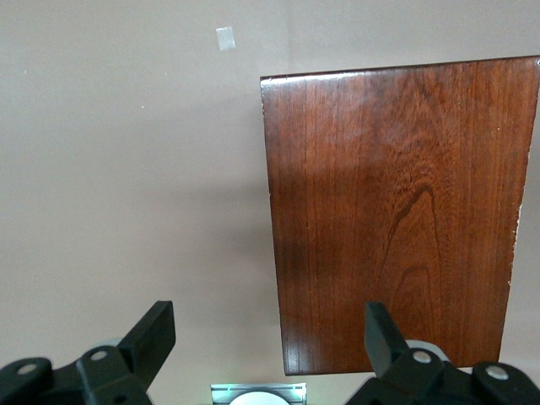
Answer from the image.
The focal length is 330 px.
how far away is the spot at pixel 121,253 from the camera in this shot 58.6 cm
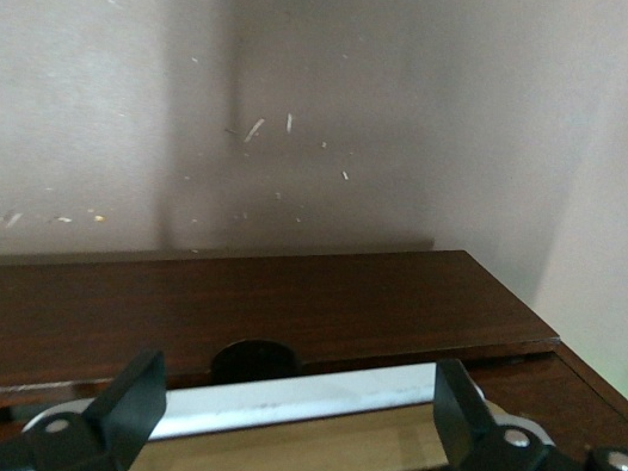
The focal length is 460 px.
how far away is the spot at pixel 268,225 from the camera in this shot 30.0 cm
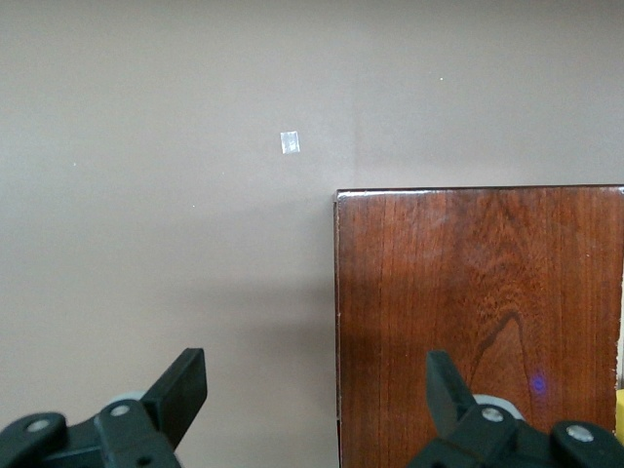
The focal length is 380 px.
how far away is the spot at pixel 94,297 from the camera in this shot 56.2 cm
